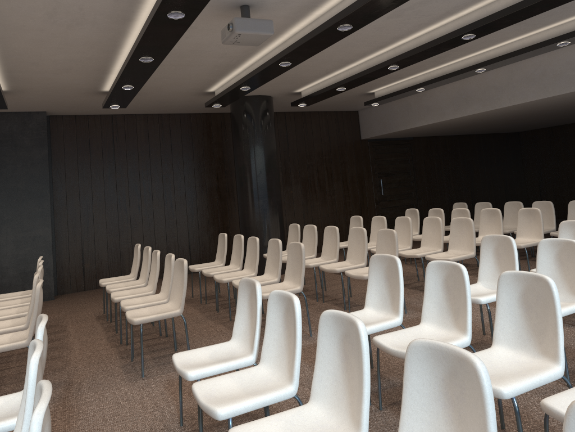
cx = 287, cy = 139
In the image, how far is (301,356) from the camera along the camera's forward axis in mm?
4319

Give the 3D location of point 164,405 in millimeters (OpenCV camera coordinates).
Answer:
(-885, 1915, 3549)

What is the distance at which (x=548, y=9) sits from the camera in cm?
467

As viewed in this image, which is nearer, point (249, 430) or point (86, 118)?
point (249, 430)

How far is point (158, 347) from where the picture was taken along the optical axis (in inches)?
195

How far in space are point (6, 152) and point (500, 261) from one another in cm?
757

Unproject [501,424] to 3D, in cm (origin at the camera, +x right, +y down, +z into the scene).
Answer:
(122, 162, 281)

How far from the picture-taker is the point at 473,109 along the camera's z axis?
28.3 ft

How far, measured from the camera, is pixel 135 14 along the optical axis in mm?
4449

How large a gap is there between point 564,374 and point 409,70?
5.17 m

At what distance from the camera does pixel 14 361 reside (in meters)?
4.95

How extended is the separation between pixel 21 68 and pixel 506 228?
25.2ft

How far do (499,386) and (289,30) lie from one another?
12.9 feet

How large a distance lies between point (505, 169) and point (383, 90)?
6.44 metres

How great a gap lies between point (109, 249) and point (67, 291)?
95 cm

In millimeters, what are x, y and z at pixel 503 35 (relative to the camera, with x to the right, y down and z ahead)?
(2767, -1333, 6308)

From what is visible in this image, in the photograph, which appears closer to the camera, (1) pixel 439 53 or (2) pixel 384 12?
(2) pixel 384 12

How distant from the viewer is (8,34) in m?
4.65

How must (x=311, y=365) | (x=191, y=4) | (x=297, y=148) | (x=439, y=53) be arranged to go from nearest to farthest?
(x=191, y=4) < (x=311, y=365) < (x=439, y=53) < (x=297, y=148)

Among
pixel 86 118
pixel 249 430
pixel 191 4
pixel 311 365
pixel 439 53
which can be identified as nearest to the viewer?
pixel 249 430

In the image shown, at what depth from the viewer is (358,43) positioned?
603cm

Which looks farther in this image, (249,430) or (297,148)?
(297,148)

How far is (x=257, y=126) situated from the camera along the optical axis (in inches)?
341
